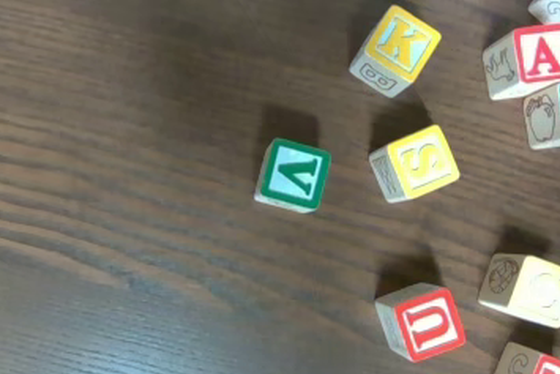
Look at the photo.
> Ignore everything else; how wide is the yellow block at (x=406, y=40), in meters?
It measures about 0.031 m.
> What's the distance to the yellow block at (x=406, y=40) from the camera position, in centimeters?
I'd say 26.0 cm.
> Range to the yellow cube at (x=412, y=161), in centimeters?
It's 25.9 cm away.
